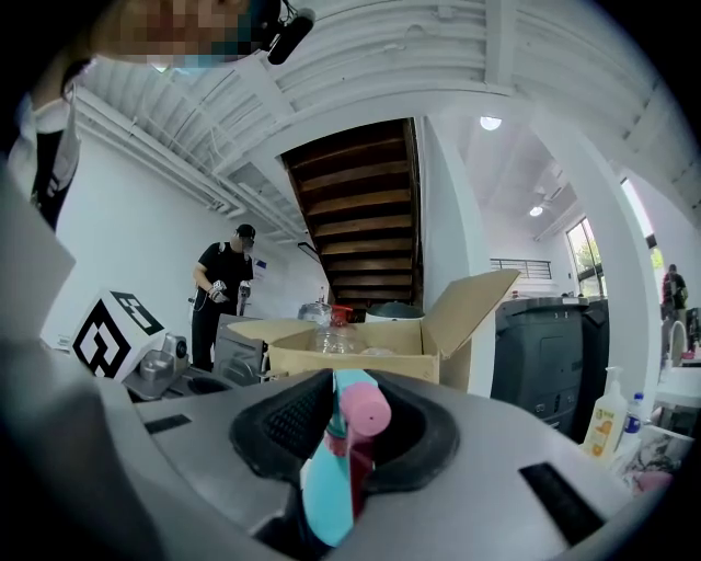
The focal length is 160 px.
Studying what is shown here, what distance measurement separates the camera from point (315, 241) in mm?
1952

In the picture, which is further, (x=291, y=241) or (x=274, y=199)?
(x=291, y=241)

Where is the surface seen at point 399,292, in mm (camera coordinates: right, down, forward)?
(681, 123, 2330)

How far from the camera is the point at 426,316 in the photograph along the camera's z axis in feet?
2.51

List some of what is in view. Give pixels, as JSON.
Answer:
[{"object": "person", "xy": [225, 288]}]

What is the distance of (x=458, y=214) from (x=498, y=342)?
615 mm

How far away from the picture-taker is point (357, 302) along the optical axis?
2591 mm

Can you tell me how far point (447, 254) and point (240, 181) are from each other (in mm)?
2396

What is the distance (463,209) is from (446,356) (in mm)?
637

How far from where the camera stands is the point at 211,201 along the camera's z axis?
1.68 metres

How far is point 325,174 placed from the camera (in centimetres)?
150.2

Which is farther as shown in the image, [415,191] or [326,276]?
[326,276]

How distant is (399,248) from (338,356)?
5.291 feet

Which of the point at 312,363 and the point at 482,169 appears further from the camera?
the point at 482,169

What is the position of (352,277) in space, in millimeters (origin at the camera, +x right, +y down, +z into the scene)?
(2, -82, 2344)

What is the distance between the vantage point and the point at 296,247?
3.25m

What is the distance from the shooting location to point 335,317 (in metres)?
0.86

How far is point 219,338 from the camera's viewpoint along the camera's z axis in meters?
0.90
